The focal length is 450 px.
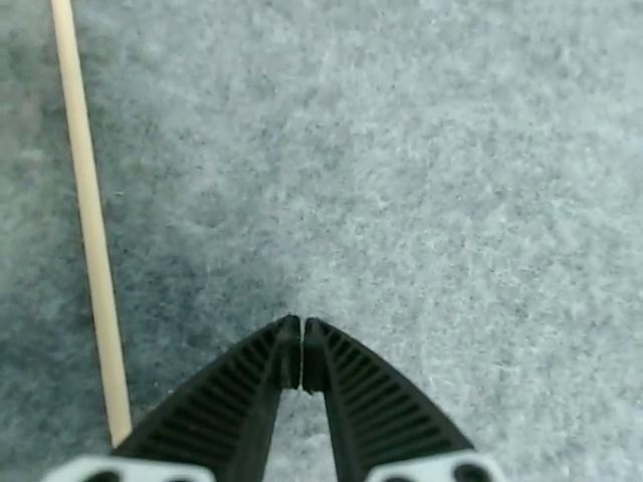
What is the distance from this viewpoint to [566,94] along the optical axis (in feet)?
0.582

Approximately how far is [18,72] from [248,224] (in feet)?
0.293

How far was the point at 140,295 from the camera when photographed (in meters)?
0.135

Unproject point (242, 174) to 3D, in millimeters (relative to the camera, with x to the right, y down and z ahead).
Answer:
(-30, -22, 149)

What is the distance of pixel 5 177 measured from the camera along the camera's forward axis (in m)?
0.138

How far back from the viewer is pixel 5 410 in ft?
0.403

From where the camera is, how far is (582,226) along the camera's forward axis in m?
0.164

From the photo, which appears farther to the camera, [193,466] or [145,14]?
[145,14]

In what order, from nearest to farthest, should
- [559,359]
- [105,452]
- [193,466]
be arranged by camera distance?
[193,466] < [105,452] < [559,359]

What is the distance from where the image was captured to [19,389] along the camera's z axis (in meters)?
0.125

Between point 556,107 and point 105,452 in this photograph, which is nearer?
point 105,452

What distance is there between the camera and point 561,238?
162mm

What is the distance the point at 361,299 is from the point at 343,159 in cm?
4.9

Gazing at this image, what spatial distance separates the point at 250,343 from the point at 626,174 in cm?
15.5

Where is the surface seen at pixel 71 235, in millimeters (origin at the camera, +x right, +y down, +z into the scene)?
(-79, -2, 137)

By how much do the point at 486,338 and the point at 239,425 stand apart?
93 mm

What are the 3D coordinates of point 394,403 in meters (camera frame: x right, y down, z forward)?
(0.012, 0.032, 0.091)

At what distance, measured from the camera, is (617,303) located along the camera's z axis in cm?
15.9

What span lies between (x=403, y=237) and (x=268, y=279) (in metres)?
0.047

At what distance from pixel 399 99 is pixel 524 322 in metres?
0.089

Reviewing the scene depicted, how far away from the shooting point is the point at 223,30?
0.161 m

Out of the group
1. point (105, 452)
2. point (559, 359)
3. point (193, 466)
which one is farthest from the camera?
point (559, 359)

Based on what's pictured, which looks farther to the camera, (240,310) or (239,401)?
(240,310)
